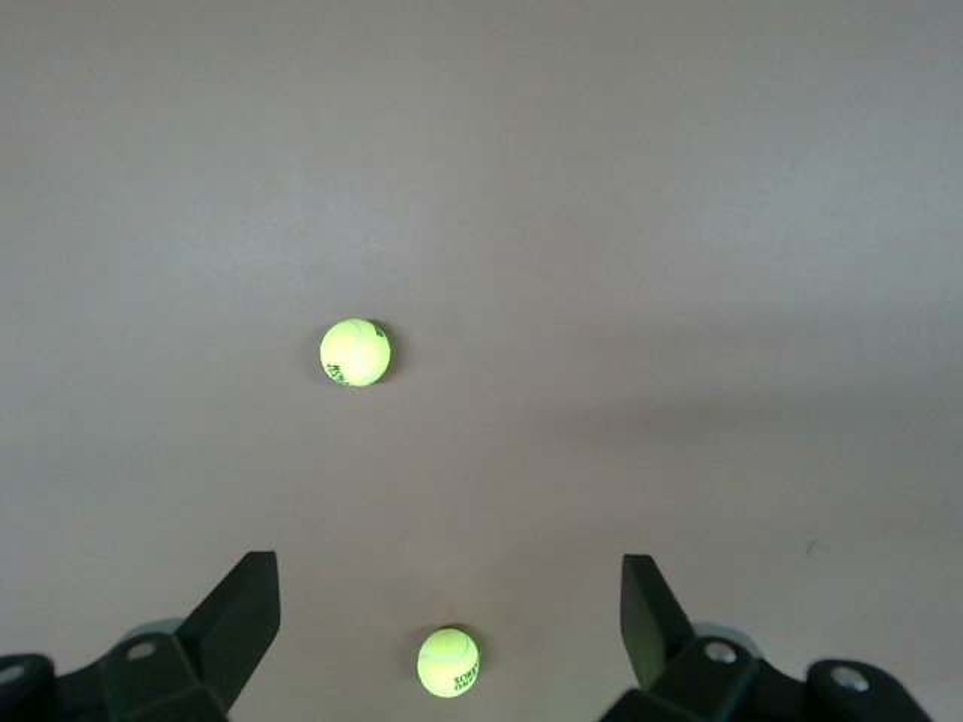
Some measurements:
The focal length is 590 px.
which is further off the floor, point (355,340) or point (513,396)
point (355,340)
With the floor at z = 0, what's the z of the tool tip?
46.3 cm
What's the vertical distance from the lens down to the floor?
61.6 cm
